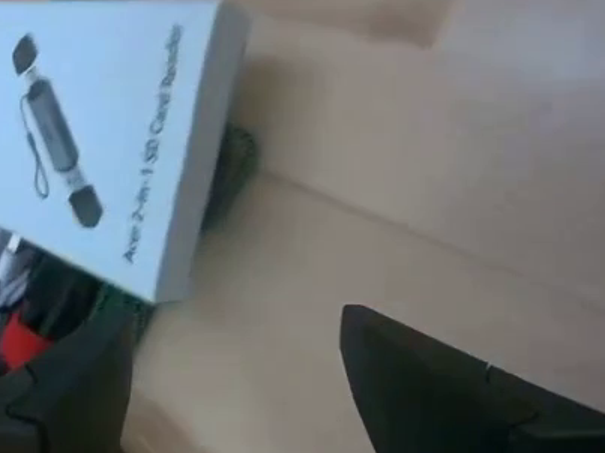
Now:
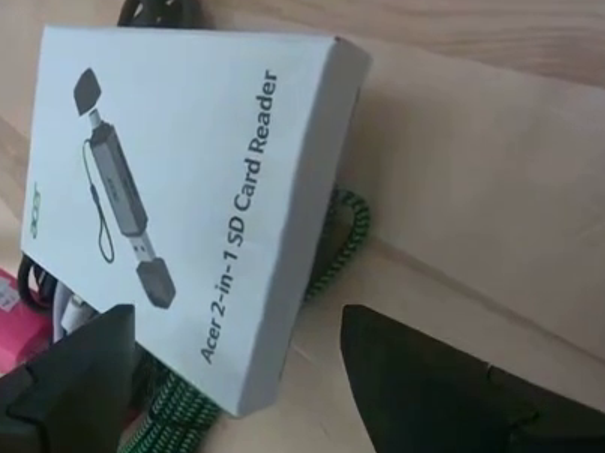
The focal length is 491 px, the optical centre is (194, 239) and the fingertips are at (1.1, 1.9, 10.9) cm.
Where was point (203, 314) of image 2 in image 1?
[125, 224]
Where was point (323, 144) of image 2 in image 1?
[217, 79]
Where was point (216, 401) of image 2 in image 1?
[138, 294]
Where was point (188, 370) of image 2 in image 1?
[113, 273]
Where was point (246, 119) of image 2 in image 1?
[157, 62]
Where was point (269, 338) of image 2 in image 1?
[179, 236]
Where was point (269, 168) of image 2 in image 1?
[176, 98]
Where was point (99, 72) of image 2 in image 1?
[37, 36]
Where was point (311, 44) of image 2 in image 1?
[205, 3]
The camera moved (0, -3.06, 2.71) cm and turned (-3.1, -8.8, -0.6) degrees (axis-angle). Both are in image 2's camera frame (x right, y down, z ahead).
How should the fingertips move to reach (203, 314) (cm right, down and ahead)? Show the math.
Match in image 1: (125, 224)
Lens distortion: small
With the camera's turn undone = (125, 224) rotated by (3.1, 8.8, 0.6) degrees = (201, 197)
Parallax in y = 197 - 314 = -117 px
Pixels from centre = 197 - 239 = -42 px
Depth = (focal length * move down - pixels from centre * move ahead) / parallax = (491 * (-3.06) - (-42) * 2.71) / (-117) = (-1502.46 - (-113.82)) / (-117) = -1388.64 / (-117) = 11.9 cm
Right of the camera = (x - centre x) * depth / focal length = (203 - 194) * 11.9 / 491 = 0.2 cm
Down from the camera = (y - centre y) * depth / focal length = (314 - 239) * 11.9 / 491 = 1.8 cm
Offset = (right, down, depth) - fingertips = (0.2, 1.8, 11.9) - (1.1, 1.9, 10.9) = (-0.9, -0.1, 1.0) cm
Is that point where the fingertips would close? maybe
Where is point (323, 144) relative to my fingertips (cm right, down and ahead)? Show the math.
Match in image 1: (217, 79)
Lens distortion: small
With the camera's turn undone = (217, 79) rotated by (3.1, 8.8, 0.6) degrees = (297, 46)
Parallax in y = 46 - 144 = -98 px
Pixels from centre = 46 - 239 = -193 px
Depth = (focal length * move down - pixels from centre * move ahead) / parallax = (491 * (-3.06) - (-193) * 2.71) / (-98) = (-1502.46 - (-523.03)) / (-98) = -979.43 / (-98) = 10.0 cm
Right of the camera = (x - centre x) * depth / focal length = (323 - 194) * 10.0 / 491 = 2.6 cm
Down from the camera = (y - centre y) * depth / focal length = (144 - 239) * 10.0 / 491 = -1.9 cm
Offset = (right, down, depth) - fingertips = (2.6, -1.9, 10.0) - (1.1, 1.9, 10.9) = (1.5, -3.8, -0.9) cm
Is that point where the fingertips would close? no
